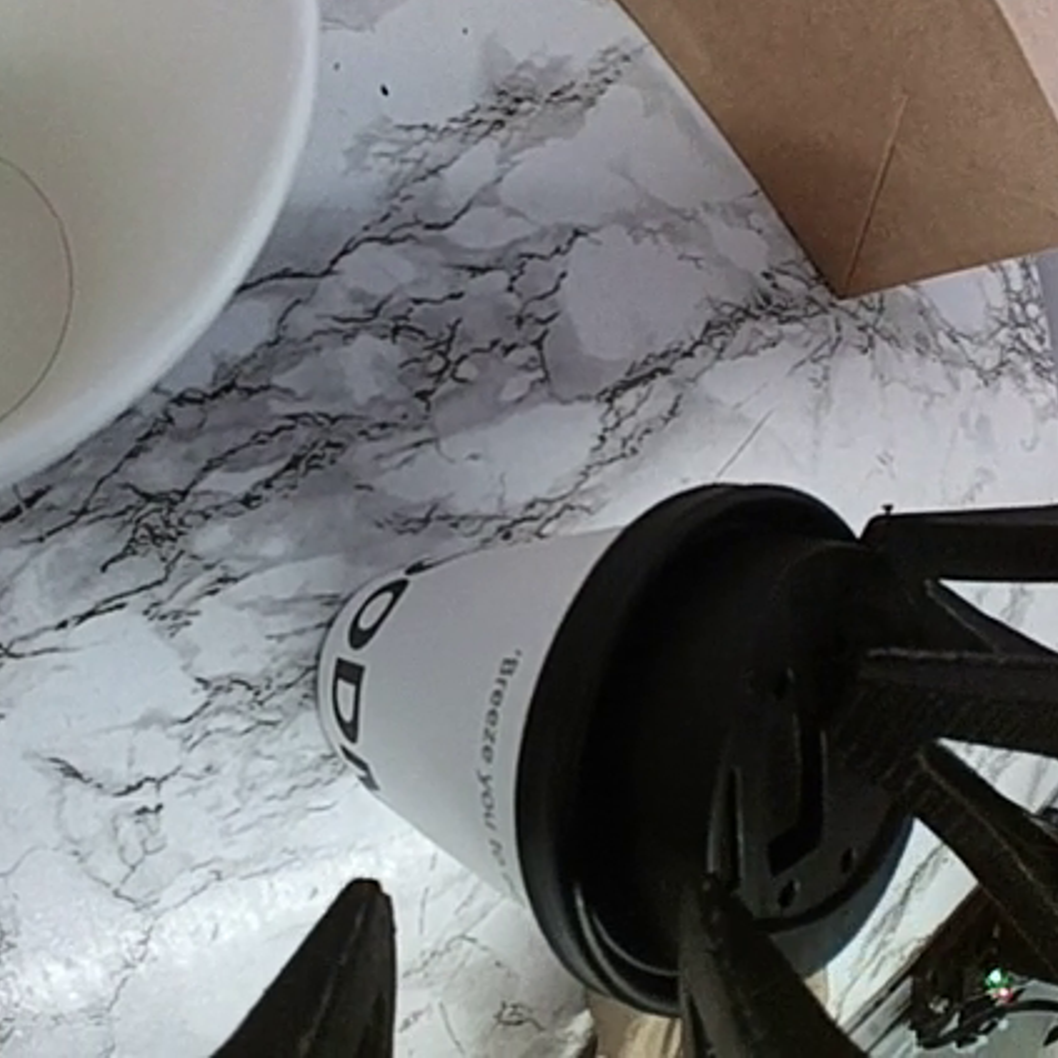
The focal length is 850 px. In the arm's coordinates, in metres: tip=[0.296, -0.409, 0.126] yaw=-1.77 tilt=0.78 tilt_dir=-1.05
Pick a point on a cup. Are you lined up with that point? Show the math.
Cup: pixel (16, 81)
Going straight down, the gripper lands at: (244, 725)
Error right in the picture ≈ -0.061 m
Error up in the picture ≈ 0.123 m
Picture right, in the arm's axes = (cos(yaw), sin(yaw)) = (cos(-1.77), sin(-1.77)) = (-0.198, -0.980)
Picture up, in the arm's axes = (-sin(yaw), cos(yaw)) = (0.980, -0.198)
Move = error right * picture right + error up * picture up = -0.061 * (-0.198, -0.980) + 0.123 * (0.980, -0.198) = (0.133, 0.035) m
Goal = tip + move = (0.296, -0.409) + (0.133, 0.035) = (0.429, -0.374) m
Length of the move = sqrt(0.133^2 + 0.035^2) = 0.138 m
Lined up (within 0.02 m)? 0.138 >= 0.02, so no
